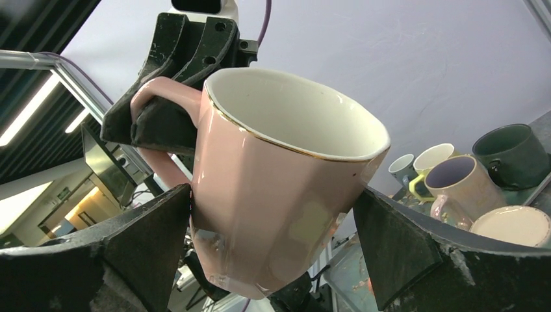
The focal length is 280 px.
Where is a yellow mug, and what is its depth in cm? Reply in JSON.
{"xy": [442, 151], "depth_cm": 54.9}
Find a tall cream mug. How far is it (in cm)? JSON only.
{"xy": [272, 110], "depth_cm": 15.2}
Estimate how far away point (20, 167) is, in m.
3.08
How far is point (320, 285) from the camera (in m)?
0.68
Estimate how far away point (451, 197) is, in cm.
44.8
